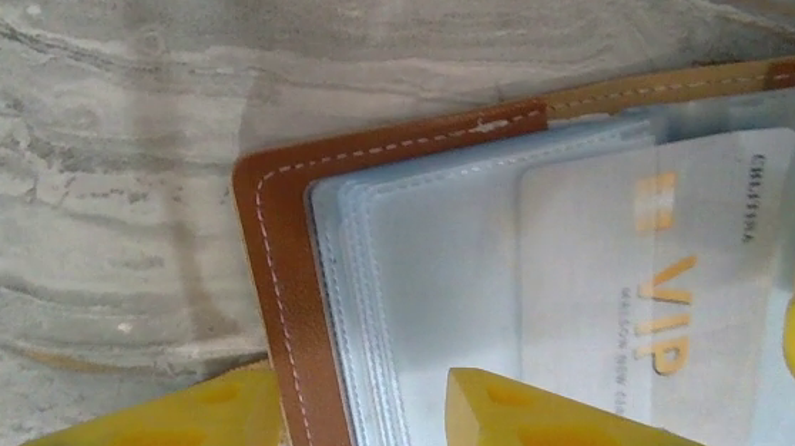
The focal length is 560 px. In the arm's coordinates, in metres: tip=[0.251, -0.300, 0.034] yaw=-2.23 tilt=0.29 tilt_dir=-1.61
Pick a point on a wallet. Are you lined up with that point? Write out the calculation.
Wallet: at (399, 245)
Spot straight below the gripper: (348, 362)
Gap right in the picture ≈ 0.009 m
Gap up in the picture ≈ 0.022 m
Picture right, in the arm's axes = (cos(yaw), sin(yaw)) = (cos(-2.23), sin(-2.23)) = (-0.612, -0.790)
Picture up, in the arm's axes = (-sin(yaw), cos(yaw)) = (0.790, -0.612)
Move = gap right × picture right + gap up × picture up = 0.009 × (-0.612, -0.790) + 0.022 × (0.790, -0.612) = (0.012, -0.021) m
Target = tip + move = (0.251, -0.300) + (0.012, -0.021) = (0.263, -0.321) m
Length of the move = √(0.012² + (-0.021)²) = 0.024 m
Lined up (within 0.02 m)? 0.024 ≥ 0.02, so no
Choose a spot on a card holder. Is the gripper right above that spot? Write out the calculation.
Card holder: at (272, 180)
Spot straight below the gripper: (348, 362)
Gap right in the picture ≈ -0.012 m
Gap up in the picture ≈ 0.034 m
Picture right, in the arm's axes = (cos(yaw), sin(yaw)) = (cos(-2.23), sin(-2.23)) = (-0.612, -0.790)
Picture up, in the arm's axes = (-sin(yaw), cos(yaw)) = (0.790, -0.612)
Move = gap right × picture right + gap up × picture up = -0.012 × (-0.612, -0.790) + 0.034 × (0.790, -0.612) = (0.034, -0.011) m
Target = tip + move = (0.251, -0.300) + (0.034, -0.011) = (0.285, -0.311) m
Length of the move = √(0.034² + (-0.011)²) = 0.036 m
Lined up (within 0.02 m)? 0.036 ≥ 0.02, so no
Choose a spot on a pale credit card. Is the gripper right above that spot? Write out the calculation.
Pale credit card: at (647, 251)
Spot straight below the gripper: (348, 362)
Gap right in the picture ≈ 0.057 m
Gap up in the picture ≈ 0.018 m
Picture right, in the arm's axes = (cos(yaw), sin(yaw)) = (cos(-2.23), sin(-2.23)) = (-0.612, -0.790)
Picture up, in the arm's axes = (-sin(yaw), cos(yaw)) = (0.790, -0.612)
Move = gap right × picture right + gap up × picture up = 0.057 × (-0.612, -0.790) + 0.018 × (0.790, -0.612) = (-0.021, -0.056) m
Target = tip + move = (0.251, -0.300) + (-0.021, -0.056) = (0.230, -0.356) m
Length of the move = √((-0.021)² + (-0.056)²) = 0.060 m
Lined up (within 0.02 m)? 0.060 ≥ 0.02, so no
